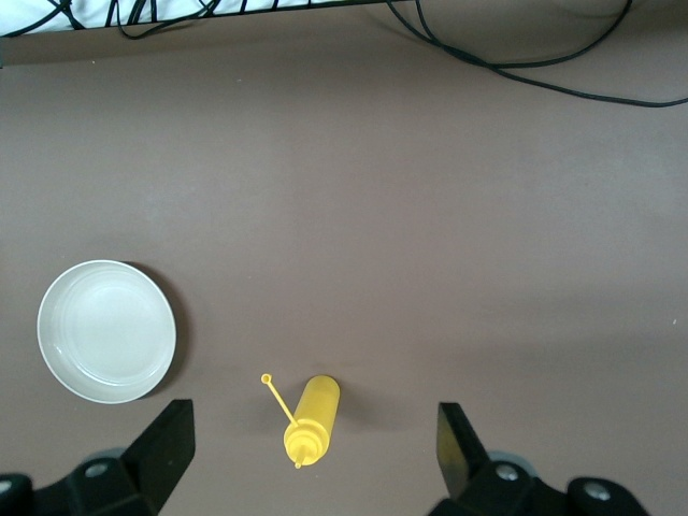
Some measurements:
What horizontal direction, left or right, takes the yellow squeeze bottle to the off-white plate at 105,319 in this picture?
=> left
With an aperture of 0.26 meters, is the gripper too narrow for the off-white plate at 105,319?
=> no
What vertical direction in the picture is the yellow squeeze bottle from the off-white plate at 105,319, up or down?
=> down
